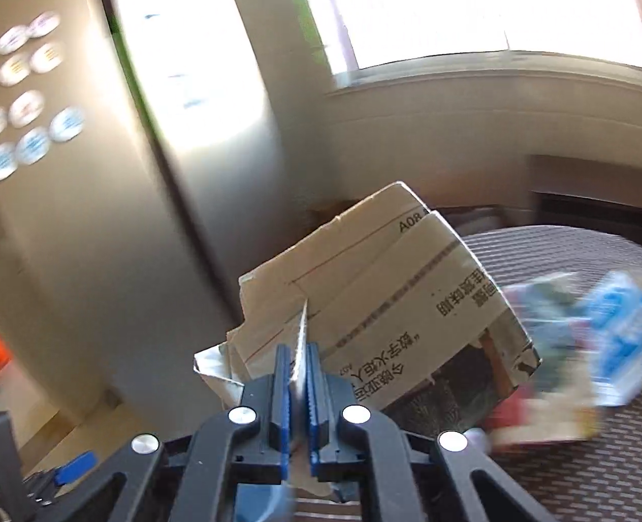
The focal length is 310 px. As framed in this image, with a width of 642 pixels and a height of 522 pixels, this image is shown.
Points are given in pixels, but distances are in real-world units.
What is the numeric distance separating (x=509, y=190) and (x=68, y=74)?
144.3cm

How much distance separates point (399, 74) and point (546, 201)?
0.76 metres

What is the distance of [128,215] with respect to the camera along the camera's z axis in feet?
2.16

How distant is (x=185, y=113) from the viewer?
2.437 ft

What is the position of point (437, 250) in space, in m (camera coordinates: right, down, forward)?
(0.052, -0.005, 0.134)

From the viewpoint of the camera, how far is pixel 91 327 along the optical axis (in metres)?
0.59

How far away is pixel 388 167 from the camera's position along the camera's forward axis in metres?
1.30

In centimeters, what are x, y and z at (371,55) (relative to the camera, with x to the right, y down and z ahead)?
(24.2, -91.4, 117.0)

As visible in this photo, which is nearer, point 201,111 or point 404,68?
point 201,111

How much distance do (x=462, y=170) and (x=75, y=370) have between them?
192.7 centimetres

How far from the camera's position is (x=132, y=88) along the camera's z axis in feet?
1.98

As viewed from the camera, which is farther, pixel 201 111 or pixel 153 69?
pixel 201 111

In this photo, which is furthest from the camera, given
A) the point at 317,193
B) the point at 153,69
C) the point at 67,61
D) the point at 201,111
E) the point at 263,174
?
the point at 317,193

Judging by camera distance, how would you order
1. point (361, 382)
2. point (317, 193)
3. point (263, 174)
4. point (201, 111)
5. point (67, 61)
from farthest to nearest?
1. point (317, 193)
2. point (263, 174)
3. point (201, 111)
4. point (67, 61)
5. point (361, 382)

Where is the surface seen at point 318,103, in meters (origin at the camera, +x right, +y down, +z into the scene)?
(0.002, -0.711, 1.295)

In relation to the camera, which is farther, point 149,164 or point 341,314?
point 149,164

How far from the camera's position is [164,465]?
56 mm

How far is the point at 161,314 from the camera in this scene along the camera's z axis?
2.482 feet

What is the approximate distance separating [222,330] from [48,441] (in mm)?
1331

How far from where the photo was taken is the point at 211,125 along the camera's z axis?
2.691 feet

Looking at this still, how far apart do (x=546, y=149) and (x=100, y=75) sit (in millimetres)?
1386

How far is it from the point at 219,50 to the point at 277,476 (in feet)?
3.52

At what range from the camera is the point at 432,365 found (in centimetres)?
12.1
